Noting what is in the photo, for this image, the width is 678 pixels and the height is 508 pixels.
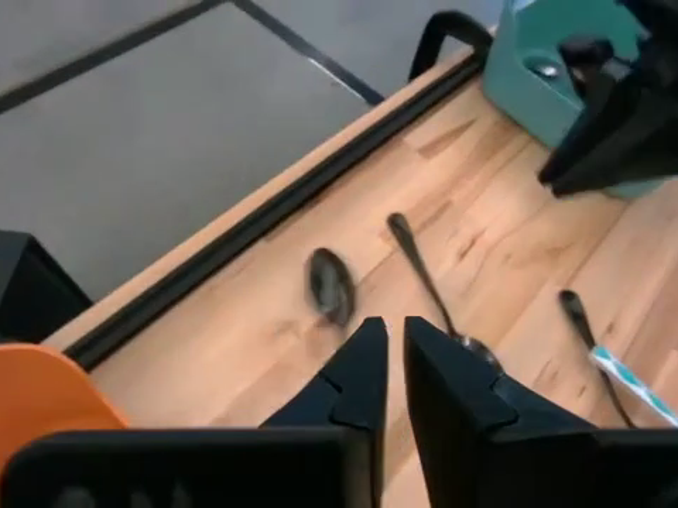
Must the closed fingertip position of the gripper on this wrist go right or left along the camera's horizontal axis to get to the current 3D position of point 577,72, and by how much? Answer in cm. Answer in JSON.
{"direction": "right", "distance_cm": 16.3}

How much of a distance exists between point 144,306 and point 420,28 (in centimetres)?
194.9

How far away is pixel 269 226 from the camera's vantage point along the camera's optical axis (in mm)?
438

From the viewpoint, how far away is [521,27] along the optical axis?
0.56 meters

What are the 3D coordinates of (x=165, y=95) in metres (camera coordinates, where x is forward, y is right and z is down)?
(1.622, -0.606, -0.558)

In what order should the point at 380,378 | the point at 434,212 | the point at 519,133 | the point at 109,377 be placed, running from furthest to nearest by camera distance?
the point at 519,133
the point at 434,212
the point at 109,377
the point at 380,378

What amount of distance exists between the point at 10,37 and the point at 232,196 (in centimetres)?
106.4

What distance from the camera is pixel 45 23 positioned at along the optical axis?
1.73 meters

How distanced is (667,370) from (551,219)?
18.2 centimetres

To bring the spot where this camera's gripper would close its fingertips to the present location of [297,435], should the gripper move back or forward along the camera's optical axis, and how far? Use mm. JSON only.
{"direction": "back", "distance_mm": 74}

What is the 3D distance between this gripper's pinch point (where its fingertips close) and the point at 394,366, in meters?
0.29

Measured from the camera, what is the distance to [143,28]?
1774mm

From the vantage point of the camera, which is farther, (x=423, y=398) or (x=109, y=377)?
(x=109, y=377)

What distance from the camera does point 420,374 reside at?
86 mm

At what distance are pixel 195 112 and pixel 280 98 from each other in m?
0.30

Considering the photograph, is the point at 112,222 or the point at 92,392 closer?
the point at 92,392

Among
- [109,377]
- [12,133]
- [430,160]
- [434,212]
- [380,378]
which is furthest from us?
[12,133]

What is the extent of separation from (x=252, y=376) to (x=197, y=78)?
1561mm

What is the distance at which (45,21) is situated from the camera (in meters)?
1.73

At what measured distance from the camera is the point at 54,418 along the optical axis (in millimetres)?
308

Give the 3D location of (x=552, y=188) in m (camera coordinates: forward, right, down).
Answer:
(0.293, 0.139, -0.043)

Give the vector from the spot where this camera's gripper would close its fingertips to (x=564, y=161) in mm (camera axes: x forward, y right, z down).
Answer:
(186, 134, -81)

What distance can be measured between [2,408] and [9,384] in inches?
1.06

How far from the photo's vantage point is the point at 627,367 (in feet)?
1.36

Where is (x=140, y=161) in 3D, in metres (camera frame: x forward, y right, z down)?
(1.476, -0.632, -0.295)

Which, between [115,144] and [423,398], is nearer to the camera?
[423,398]

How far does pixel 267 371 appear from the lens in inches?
14.89
